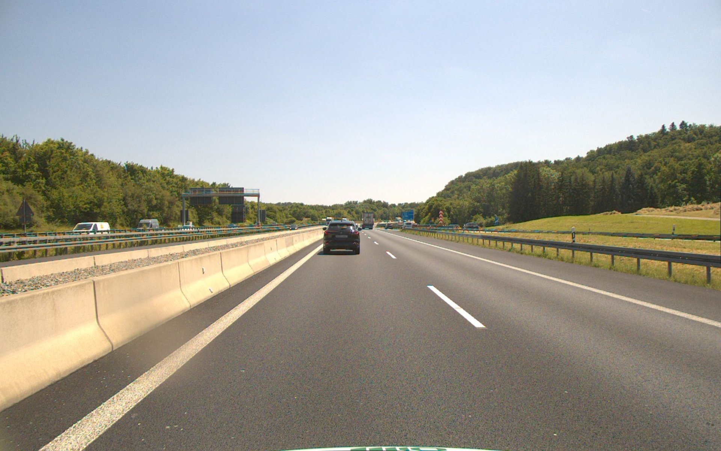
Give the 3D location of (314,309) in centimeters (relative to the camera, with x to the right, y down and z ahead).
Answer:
(-91, 146, 1066)

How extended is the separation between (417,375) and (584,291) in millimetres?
8772

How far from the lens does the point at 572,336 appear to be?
822 cm

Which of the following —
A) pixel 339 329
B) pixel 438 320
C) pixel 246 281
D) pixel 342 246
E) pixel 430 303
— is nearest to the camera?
pixel 339 329

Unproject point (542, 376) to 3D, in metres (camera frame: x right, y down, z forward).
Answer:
(1.81, 1.51, 6.21)

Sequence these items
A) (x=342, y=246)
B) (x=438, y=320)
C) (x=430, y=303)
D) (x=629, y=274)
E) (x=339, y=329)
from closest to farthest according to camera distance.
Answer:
(x=339, y=329) → (x=438, y=320) → (x=430, y=303) → (x=629, y=274) → (x=342, y=246)

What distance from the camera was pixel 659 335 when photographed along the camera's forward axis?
831 cm

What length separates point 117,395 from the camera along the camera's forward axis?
5292mm

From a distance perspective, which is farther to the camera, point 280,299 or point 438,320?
point 280,299

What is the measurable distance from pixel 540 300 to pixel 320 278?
21.3ft

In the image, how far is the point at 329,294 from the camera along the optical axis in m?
12.9

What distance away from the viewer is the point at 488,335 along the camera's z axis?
8294 millimetres

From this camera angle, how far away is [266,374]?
6.04 m

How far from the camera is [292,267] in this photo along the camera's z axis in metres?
20.2

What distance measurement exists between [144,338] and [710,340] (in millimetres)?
7523

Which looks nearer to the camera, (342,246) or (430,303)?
(430,303)

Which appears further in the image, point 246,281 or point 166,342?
point 246,281

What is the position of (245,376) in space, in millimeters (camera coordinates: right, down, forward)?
(-1210, 1463, 6036)

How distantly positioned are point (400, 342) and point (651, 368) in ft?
9.58

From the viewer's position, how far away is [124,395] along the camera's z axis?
5.31m

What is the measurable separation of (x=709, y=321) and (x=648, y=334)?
5.93 feet

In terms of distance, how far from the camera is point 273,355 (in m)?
7.01

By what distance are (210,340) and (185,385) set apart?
2222 millimetres
